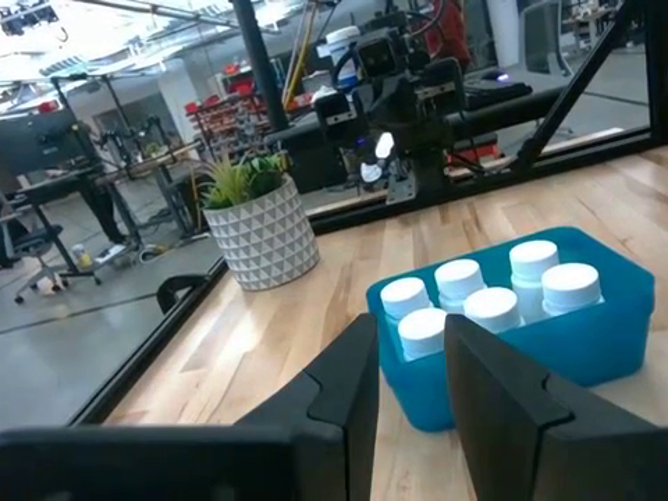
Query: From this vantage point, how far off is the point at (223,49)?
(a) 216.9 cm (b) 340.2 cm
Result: (b)
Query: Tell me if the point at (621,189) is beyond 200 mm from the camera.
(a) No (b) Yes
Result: (b)
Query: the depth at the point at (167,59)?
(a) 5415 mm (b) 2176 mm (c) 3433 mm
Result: (c)
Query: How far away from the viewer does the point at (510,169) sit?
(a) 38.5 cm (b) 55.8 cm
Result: (b)
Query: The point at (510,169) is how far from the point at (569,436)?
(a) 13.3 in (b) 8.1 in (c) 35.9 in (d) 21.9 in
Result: (d)
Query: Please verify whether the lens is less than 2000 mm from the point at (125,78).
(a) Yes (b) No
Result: (b)
